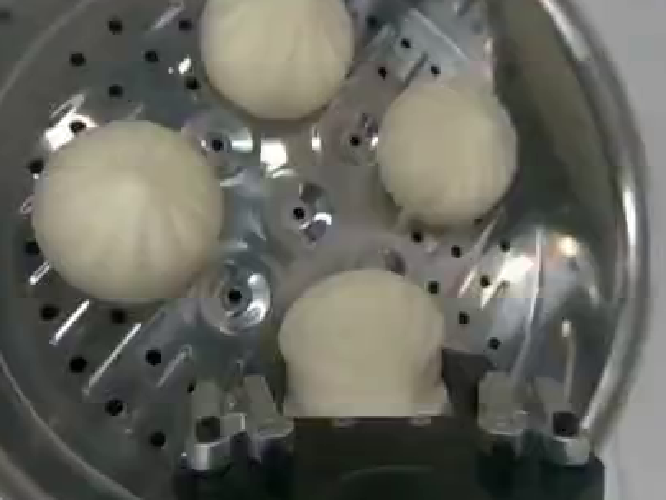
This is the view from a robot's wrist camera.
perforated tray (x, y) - (142,341)
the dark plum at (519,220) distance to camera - no dark plum visible
